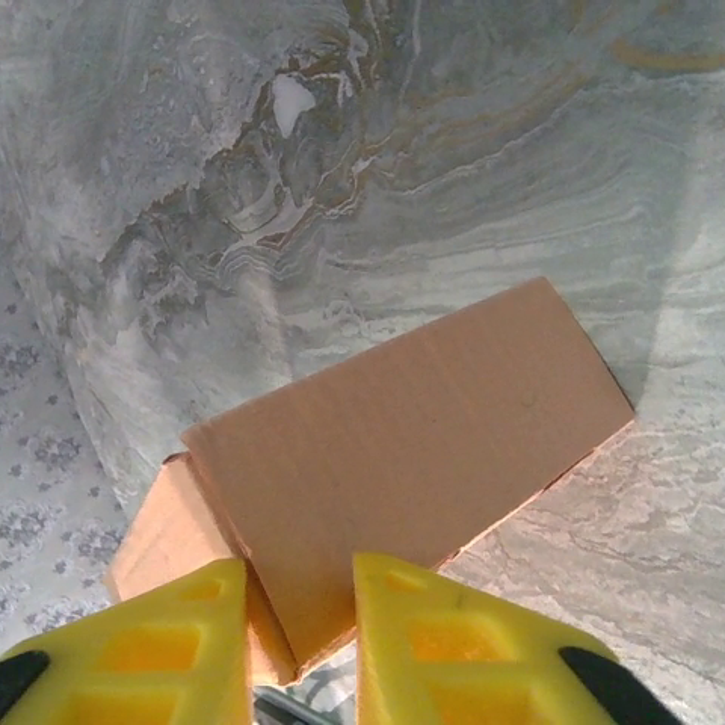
**Question:** How far are the tips of the gripper jaws from the paper box @ [397, 452]?
**Answer:** 3.0 cm

